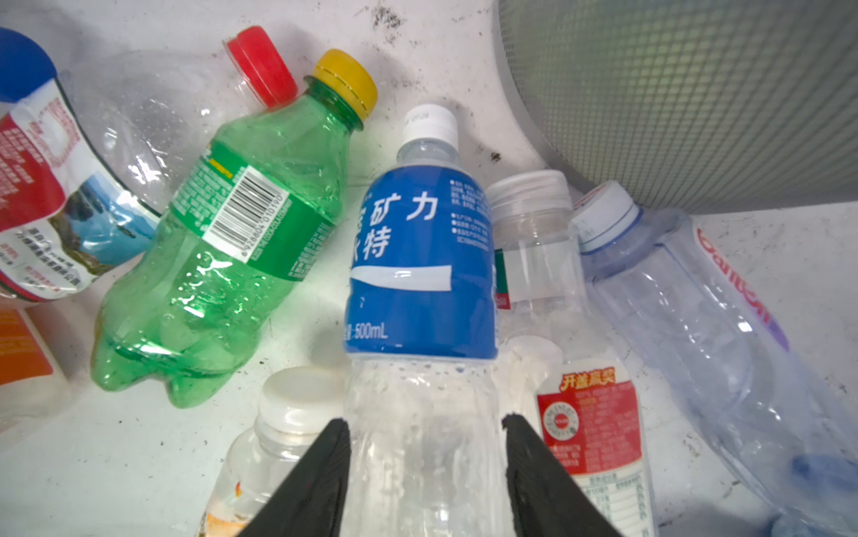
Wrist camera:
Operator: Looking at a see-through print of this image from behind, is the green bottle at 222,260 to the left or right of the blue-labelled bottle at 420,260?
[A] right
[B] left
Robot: [A]
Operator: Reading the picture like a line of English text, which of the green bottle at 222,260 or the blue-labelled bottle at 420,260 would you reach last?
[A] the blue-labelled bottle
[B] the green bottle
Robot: [A]
